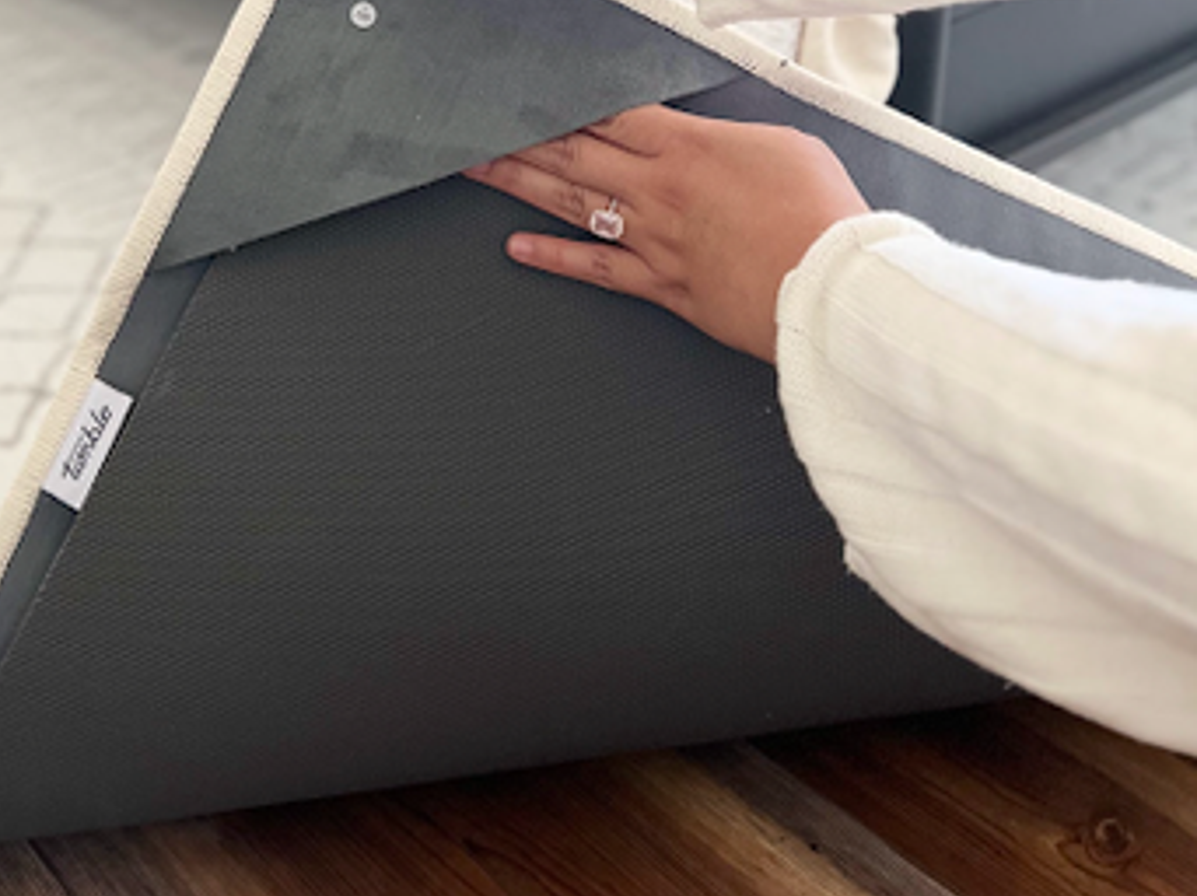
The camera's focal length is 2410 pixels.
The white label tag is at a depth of 97.5 cm.
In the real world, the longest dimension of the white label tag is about 5.0 cm.
